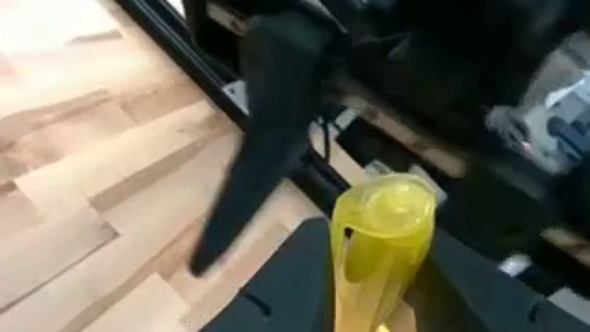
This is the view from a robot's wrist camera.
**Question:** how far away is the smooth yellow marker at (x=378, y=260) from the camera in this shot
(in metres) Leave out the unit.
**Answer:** 0.099

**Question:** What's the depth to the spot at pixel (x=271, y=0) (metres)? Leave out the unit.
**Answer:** 0.195

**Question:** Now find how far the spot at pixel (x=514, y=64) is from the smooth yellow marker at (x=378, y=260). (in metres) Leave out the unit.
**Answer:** 0.103

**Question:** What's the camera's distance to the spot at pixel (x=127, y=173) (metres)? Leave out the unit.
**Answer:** 0.582

